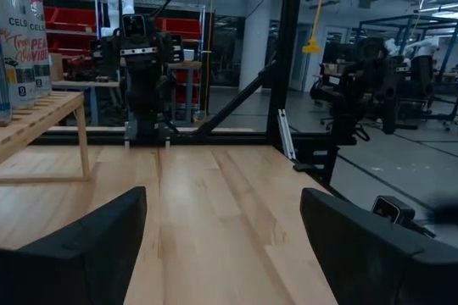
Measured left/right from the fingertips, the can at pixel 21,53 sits 0.226 m left.
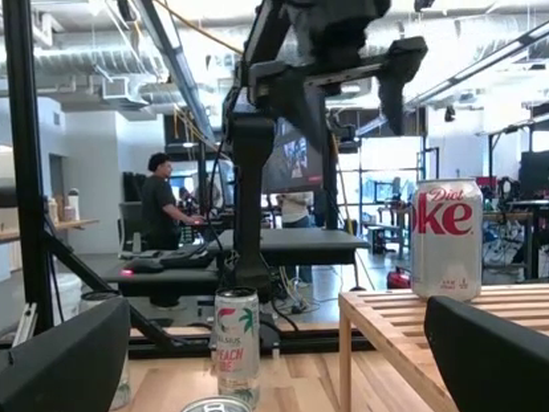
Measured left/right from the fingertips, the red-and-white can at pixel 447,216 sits 0.192 m right.
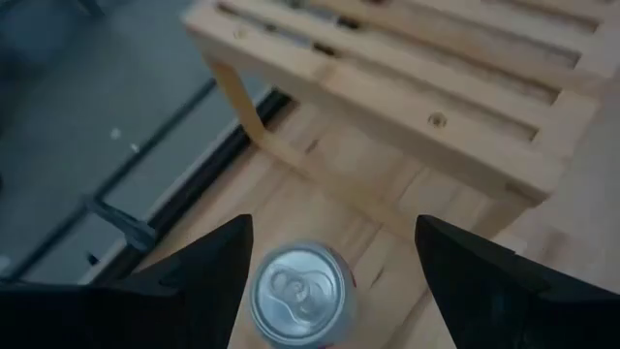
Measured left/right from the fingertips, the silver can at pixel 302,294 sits 0.015 m left.
